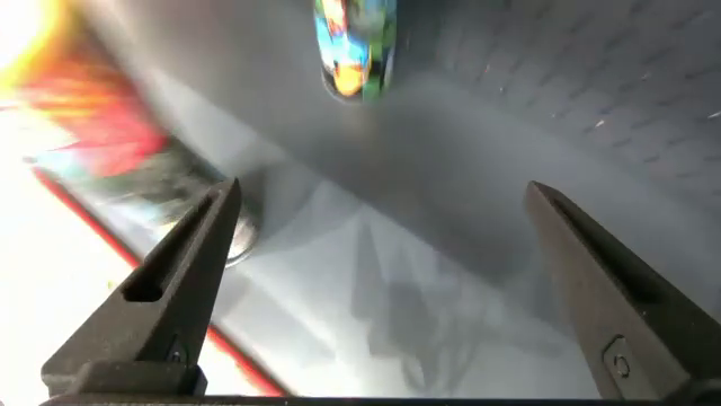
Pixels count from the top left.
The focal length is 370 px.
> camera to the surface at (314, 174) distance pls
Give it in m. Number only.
0.339
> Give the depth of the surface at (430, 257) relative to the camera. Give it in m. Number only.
0.298
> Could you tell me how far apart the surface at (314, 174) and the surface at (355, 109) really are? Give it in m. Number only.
0.085
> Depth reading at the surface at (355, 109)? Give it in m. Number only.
0.374
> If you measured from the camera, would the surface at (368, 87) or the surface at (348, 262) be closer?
surface at (348, 262)
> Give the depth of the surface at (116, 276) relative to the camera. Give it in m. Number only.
0.292
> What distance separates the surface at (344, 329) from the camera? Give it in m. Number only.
0.274
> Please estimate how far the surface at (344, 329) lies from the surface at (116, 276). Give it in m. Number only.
0.187
